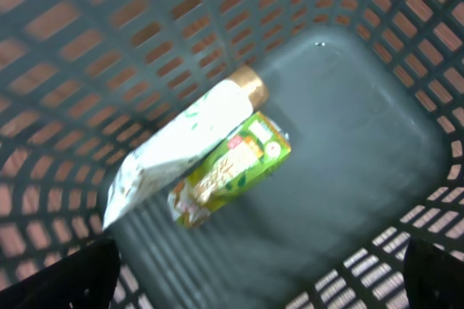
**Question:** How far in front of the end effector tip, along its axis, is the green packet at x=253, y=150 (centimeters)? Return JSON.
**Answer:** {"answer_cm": 17.8}

